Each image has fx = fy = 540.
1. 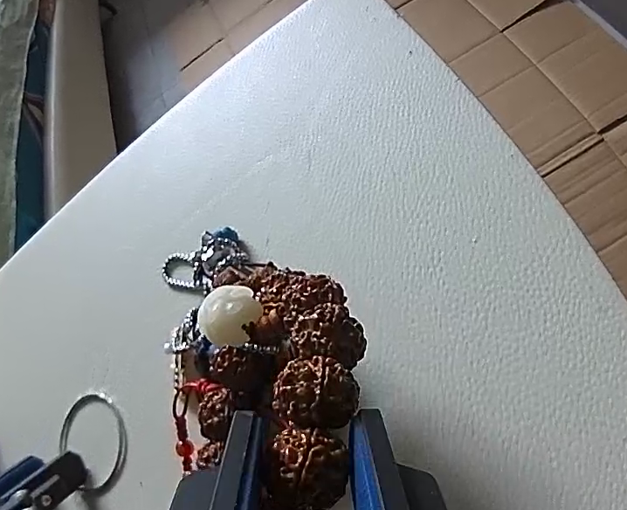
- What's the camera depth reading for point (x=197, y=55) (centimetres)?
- about 113.6 cm
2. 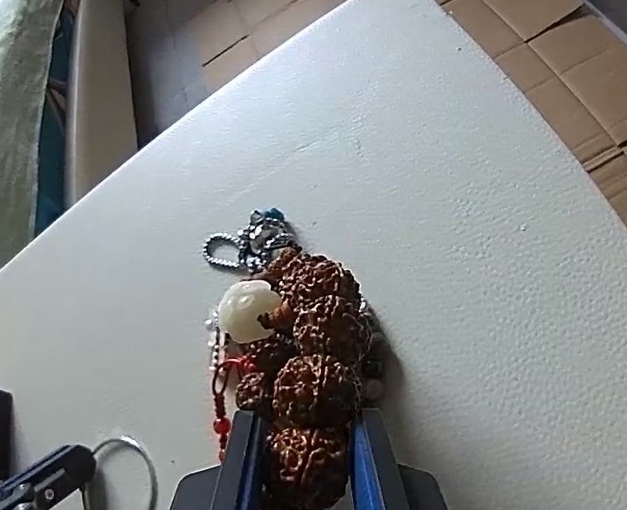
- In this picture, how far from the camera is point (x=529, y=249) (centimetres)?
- about 17.7 cm
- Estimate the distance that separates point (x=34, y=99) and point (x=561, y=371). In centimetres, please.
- about 79.1 cm
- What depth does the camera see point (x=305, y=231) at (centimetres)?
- about 23.2 cm
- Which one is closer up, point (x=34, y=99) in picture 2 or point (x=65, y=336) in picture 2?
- point (x=65, y=336) in picture 2
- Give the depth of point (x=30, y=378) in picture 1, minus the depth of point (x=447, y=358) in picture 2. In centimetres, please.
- 10.5 cm
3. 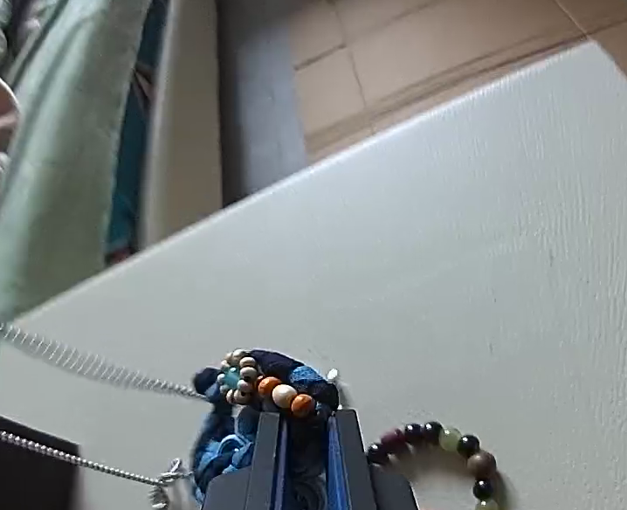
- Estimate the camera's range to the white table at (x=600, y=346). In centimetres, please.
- about 16.6 cm
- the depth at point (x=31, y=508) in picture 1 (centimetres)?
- about 17.0 cm
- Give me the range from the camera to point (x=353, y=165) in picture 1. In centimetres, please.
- about 21.8 cm
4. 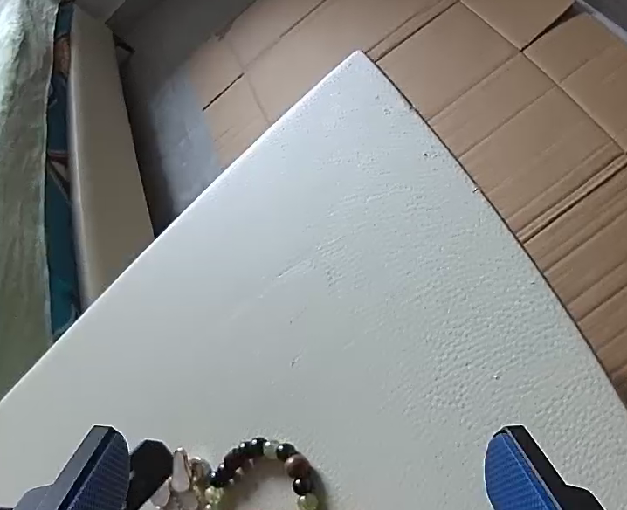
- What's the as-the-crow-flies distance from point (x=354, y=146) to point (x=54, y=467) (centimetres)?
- about 27.5 cm
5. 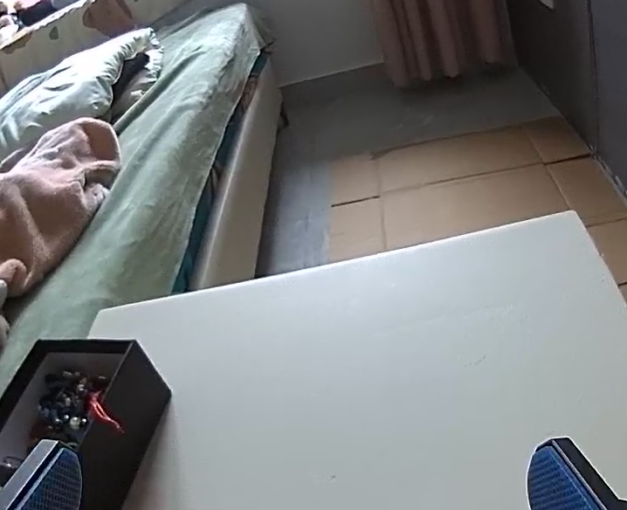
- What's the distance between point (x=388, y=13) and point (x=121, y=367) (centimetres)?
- about 149.1 cm
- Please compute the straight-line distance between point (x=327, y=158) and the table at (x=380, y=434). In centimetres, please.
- about 129.9 cm
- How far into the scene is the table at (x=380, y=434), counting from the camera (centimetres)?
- about 30.8 cm
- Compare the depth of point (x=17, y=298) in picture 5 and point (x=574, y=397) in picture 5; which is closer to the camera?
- point (x=574, y=397) in picture 5
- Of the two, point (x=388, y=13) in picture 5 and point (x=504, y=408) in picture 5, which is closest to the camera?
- point (x=504, y=408) in picture 5
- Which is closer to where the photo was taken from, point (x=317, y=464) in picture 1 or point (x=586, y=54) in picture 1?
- point (x=317, y=464) in picture 1
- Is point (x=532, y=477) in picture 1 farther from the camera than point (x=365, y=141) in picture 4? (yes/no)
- no
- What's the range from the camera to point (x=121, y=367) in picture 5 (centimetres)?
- about 33.0 cm
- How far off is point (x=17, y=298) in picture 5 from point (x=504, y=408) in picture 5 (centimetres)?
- about 53.5 cm
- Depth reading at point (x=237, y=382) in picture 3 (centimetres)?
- about 13.1 cm
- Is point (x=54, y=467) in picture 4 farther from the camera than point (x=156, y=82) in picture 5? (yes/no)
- no
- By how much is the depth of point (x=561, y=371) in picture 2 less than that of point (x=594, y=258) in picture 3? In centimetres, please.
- 2.7 cm
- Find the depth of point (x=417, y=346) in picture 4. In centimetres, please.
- about 19.4 cm
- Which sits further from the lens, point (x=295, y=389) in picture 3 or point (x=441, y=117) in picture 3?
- point (x=441, y=117) in picture 3
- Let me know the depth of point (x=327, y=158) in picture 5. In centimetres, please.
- about 154.8 cm
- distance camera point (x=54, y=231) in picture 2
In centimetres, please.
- about 34.0 cm
